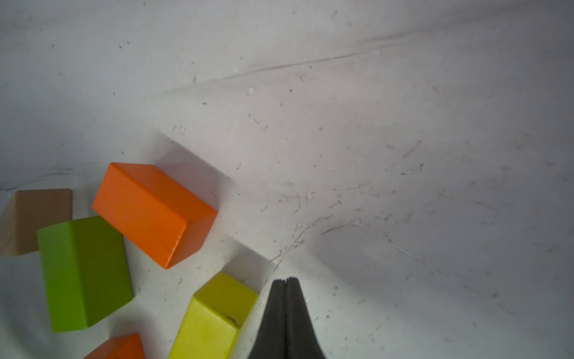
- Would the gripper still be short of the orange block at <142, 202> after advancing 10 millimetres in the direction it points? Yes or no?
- Yes
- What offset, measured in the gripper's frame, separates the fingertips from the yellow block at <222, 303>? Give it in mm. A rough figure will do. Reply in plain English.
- The displacement from the fingertips to the yellow block at <222, 303> in the end-effector frame is 34 millimetres to the left, 19 millimetres down and 6 millimetres forward.
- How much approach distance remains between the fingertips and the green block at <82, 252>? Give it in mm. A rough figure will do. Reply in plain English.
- Along the gripper's pointing direction, the green block at <82, 252> lies ahead of the fingertips by 27 millimetres.
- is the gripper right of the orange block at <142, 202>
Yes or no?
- Yes
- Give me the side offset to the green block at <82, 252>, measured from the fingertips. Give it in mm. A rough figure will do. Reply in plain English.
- The TCP must translate sideways to align with the green block at <82, 252>, by 124 millimetres to the left.
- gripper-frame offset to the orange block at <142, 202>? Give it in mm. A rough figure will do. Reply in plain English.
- The TCP reaches the orange block at <142, 202> after a tool-frame translation of 80 millimetres to the left, 25 millimetres up and 31 millimetres forward.
